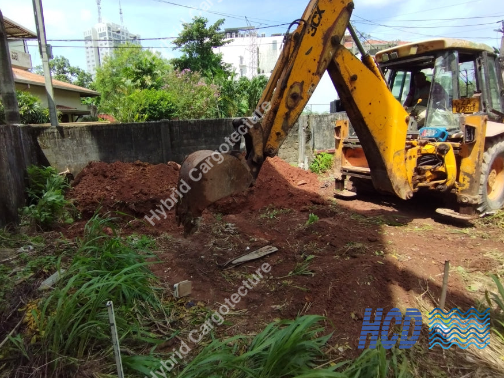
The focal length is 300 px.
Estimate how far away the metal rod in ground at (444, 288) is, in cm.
226.2
